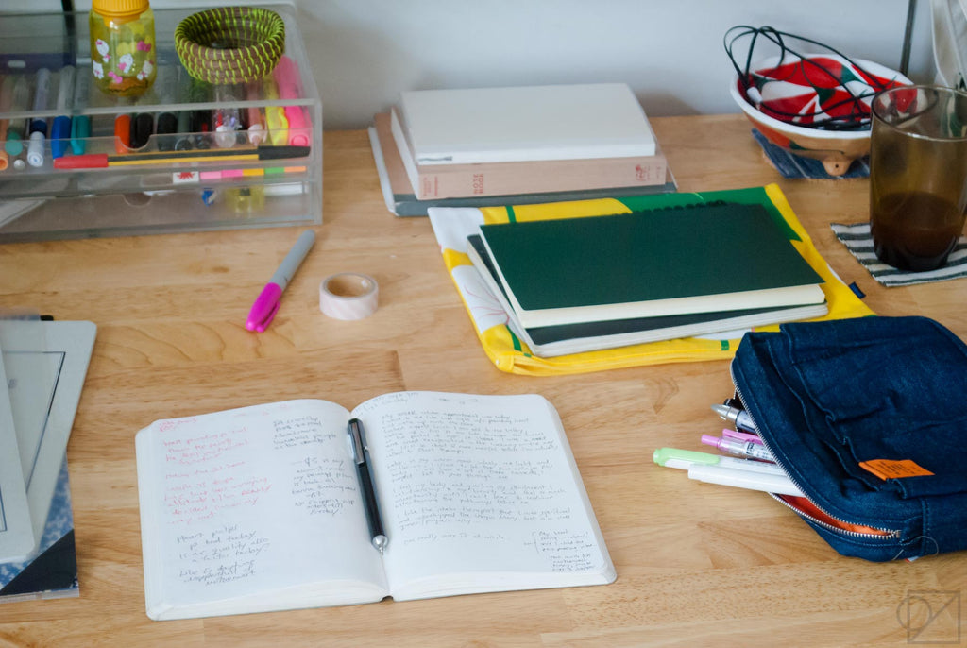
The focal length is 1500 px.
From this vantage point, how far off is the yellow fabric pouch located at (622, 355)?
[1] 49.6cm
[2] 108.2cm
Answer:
[2]
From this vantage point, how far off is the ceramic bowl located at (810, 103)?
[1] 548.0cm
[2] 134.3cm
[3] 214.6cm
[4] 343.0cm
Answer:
[2]
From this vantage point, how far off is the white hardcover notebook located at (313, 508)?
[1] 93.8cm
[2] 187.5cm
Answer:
[1]
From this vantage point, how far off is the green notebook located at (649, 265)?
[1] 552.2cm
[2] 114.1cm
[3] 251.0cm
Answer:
[2]
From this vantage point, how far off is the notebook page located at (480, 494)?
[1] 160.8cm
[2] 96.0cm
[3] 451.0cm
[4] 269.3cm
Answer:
[2]
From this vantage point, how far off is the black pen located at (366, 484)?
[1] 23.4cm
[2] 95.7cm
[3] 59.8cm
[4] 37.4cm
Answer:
[2]
